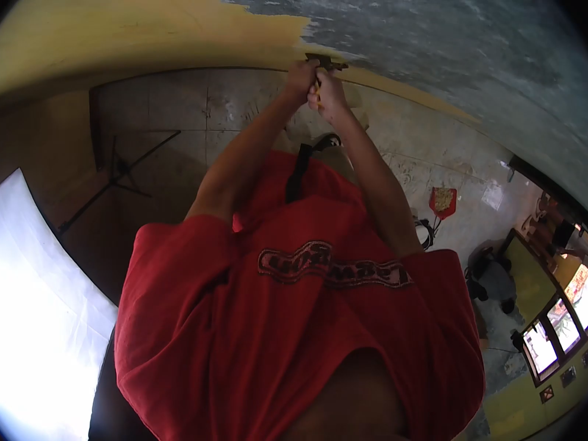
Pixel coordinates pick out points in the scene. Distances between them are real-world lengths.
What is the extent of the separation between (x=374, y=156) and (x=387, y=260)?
0.197 m

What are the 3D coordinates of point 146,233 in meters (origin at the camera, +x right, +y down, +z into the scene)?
(-0.190, 0.017, 0.247)

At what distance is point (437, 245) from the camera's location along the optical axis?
1751 mm

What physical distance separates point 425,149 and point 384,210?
128.5 centimetres

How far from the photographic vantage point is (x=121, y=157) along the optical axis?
3.512 feet

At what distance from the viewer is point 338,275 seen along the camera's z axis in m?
0.252

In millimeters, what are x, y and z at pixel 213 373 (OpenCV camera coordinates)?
(-58, 114, 132)

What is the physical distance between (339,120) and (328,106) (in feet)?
0.120

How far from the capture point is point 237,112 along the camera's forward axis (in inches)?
45.51

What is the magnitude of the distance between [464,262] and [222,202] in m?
2.587

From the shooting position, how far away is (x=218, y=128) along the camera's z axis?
117.9 cm

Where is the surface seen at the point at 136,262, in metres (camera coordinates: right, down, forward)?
(-0.189, 0.050, 0.221)

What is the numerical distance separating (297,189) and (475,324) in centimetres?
34.2

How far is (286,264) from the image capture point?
239 mm

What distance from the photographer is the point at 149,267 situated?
20.7 cm

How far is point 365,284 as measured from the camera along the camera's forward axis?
0.771ft

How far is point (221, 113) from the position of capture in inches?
44.67
